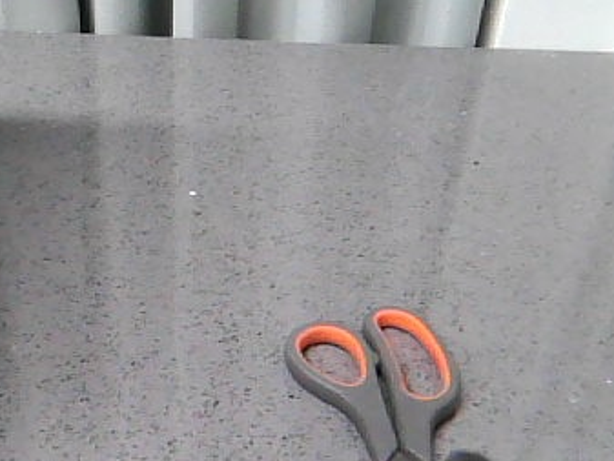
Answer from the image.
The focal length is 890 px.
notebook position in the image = No notebook visible
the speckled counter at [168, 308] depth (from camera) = 450 millimetres
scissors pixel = [388, 454]
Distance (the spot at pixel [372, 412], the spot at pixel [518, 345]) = 99 millimetres
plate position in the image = Can't see any plate
